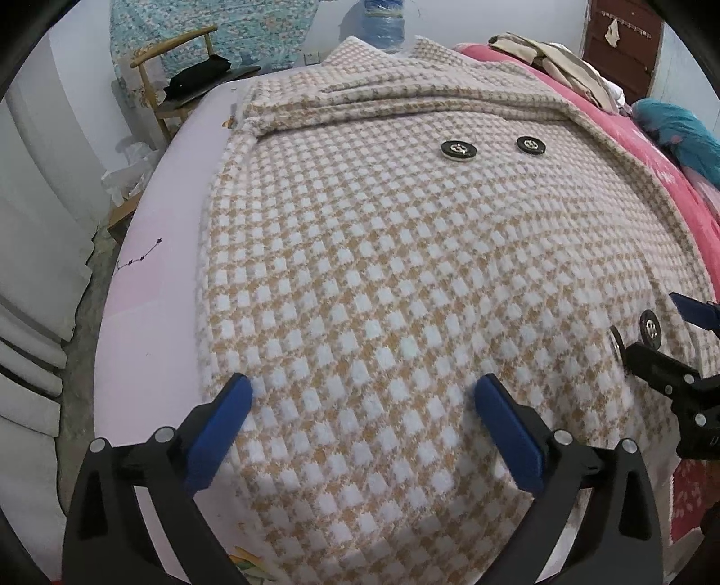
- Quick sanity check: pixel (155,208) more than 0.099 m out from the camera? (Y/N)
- Y.
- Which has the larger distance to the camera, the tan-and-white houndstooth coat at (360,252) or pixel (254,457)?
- The tan-and-white houndstooth coat at (360,252).
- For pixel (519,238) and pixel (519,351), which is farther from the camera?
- Pixel (519,238).
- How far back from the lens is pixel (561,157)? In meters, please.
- About 0.182 m.
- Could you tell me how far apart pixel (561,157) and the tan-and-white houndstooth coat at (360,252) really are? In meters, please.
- About 0.230 m.
